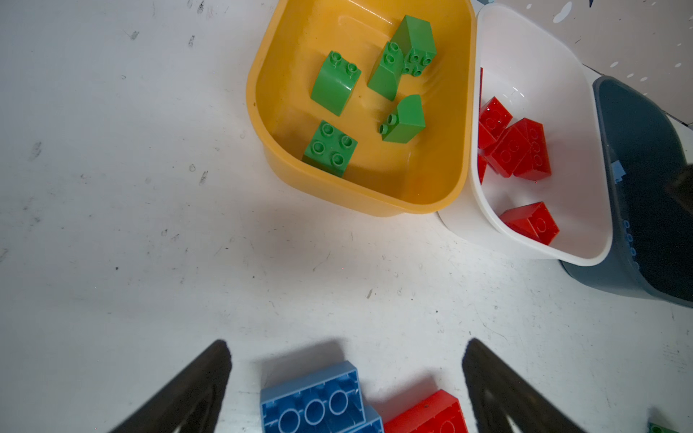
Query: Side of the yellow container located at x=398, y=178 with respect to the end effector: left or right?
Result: Right
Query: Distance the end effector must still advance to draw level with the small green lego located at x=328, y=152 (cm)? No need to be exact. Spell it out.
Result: Twelve centimetres
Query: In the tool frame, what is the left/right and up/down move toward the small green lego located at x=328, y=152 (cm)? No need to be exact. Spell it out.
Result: Left by one centimetre / up by four centimetres
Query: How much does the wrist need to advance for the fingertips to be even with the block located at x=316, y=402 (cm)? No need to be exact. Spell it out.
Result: Three centimetres
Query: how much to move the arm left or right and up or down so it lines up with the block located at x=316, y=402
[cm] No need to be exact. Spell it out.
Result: Left by two centimetres / down by nine centimetres
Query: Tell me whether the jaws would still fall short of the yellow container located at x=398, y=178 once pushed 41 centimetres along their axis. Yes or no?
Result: No
